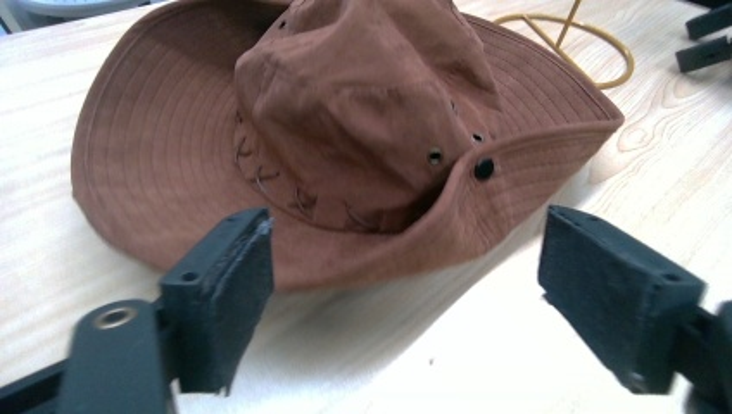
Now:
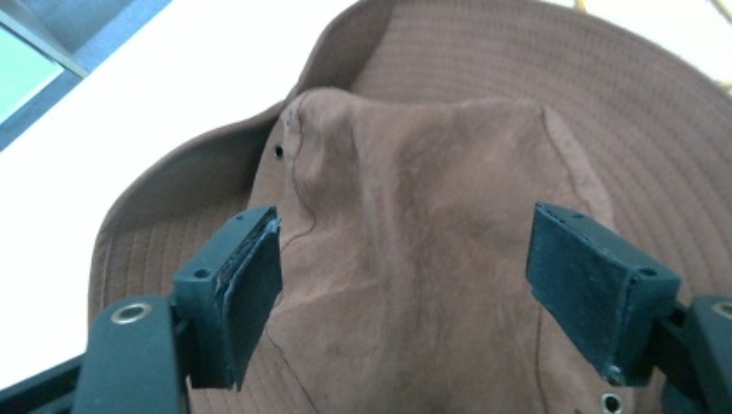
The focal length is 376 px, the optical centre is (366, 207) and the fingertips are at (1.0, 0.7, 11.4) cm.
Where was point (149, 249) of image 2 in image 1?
[160, 61]
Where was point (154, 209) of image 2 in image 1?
[178, 36]
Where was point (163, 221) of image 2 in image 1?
[178, 50]
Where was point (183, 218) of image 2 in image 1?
[193, 58]
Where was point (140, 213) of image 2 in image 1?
[168, 33]
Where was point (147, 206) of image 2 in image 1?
[174, 30]
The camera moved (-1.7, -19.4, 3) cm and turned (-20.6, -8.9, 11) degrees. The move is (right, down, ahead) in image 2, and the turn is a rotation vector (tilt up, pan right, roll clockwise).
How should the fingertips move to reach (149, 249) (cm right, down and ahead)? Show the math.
In image 1: (160, 61)
Lens distortion: small
With the camera's turn undone = (160, 61) rotated by (20.6, 8.9, -11) degrees = (157, -58)
Disparity in y = -58 - 249 = -307 px
Pixels from centre = -58 - 207 = -265 px
Depth = (focal length * move down - pixels from centre * move ahead) / disparity = (376 * (-19.4) - (-265) * 3) / (-307) = (-7294.4 - (-795)) / (-307) = -6499.4 / (-307) = 21.2 cm
Right of the camera = (x - centre x) * depth / focal length = (149 - 366) * 21.2 / 376 = -12.2 cm
Down from the camera = (y - centre y) * depth / focal length = (249 - 207) * 21.2 / 376 = 2.4 cm
From the fingertips = (right, down, depth) - fingertips = (-12.2, 2.4, 21.2) - (1.0, 0.7, 11.4) = (-13.2, 1.7, 9.8) cm
Between the fingers? no
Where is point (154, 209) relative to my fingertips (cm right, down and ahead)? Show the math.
In image 1: (178, 36)
Lens distortion: small
With the camera's turn undone = (178, 36) rotated by (20.6, 8.9, -11) degrees = (164, -98)
Disparity in y = -98 - 209 = -307 px
Pixels from centre = -98 - 207 = -305 px
Depth = (focal length * move down - pixels from centre * move ahead) / disparity = (376 * (-19.4) - (-305) * 3) / (-307) = (-7294.4 - (-915)) / (-307) = -6379.4 / (-307) = 20.8 cm
Right of the camera = (x - centre x) * depth / focal length = (154 - 366) * 20.8 / 376 = -11.7 cm
Down from the camera = (y - centre y) * depth / focal length = (209 - 207) * 20.8 / 376 = 0.1 cm
From the fingertips = (right, down, depth) - fingertips = (-11.7, 0.1, 20.8) - (1.0, 0.7, 11.4) = (-12.7, -0.6, 9.4) cm
Between the fingers? no
